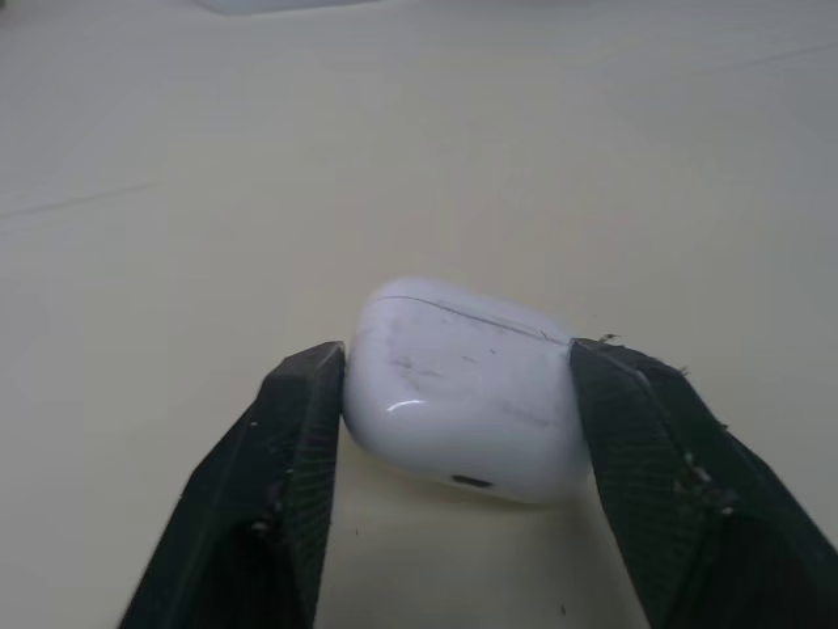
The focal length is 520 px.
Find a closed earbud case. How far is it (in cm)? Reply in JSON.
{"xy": [464, 387], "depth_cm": 9.1}
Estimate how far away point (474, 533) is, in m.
0.091
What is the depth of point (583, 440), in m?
0.092
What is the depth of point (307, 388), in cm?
7.4
